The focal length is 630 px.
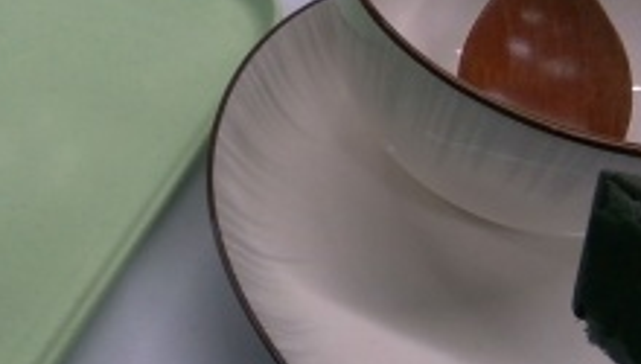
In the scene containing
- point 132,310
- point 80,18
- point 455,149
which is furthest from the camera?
point 80,18

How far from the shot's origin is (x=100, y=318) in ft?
0.54

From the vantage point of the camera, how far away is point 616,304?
91 mm

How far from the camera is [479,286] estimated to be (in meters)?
0.18

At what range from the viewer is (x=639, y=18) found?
0.663ft

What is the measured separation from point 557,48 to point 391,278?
75 mm

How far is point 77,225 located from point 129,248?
21 millimetres

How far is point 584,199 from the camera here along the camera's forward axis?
0.14 metres

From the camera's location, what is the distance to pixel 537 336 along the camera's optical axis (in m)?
0.18

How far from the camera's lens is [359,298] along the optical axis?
172 mm

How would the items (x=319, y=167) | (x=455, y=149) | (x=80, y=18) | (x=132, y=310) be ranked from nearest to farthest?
(x=455, y=149) < (x=132, y=310) < (x=319, y=167) < (x=80, y=18)

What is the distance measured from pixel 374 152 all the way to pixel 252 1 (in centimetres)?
8.1

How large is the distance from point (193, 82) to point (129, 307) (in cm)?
8.3

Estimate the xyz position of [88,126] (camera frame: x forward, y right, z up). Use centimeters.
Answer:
(19.5, -7.5, 1.8)

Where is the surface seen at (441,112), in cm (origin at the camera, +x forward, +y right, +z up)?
(13.5, 2.4, 1.4)

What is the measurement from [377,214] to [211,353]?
0.06 m

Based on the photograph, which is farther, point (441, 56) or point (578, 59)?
point (441, 56)

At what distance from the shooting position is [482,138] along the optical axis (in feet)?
0.44

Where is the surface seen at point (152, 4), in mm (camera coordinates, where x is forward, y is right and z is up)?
(234, -64, 68)

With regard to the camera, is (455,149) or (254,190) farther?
(254,190)

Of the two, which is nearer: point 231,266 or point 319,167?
point 231,266

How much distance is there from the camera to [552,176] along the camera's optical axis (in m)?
0.13
